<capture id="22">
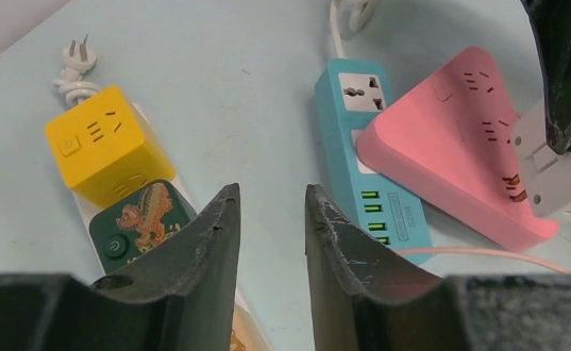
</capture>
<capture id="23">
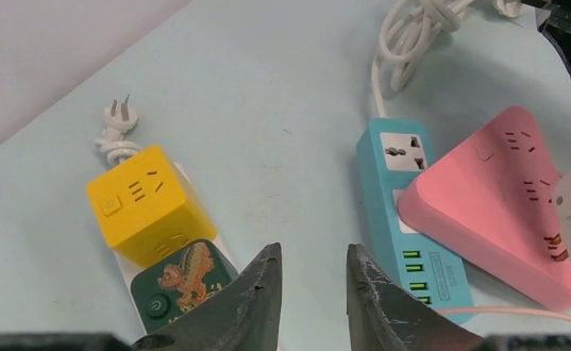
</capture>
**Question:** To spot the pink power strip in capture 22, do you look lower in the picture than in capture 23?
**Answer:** no

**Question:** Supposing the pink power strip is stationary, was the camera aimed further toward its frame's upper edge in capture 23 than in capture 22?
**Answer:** yes

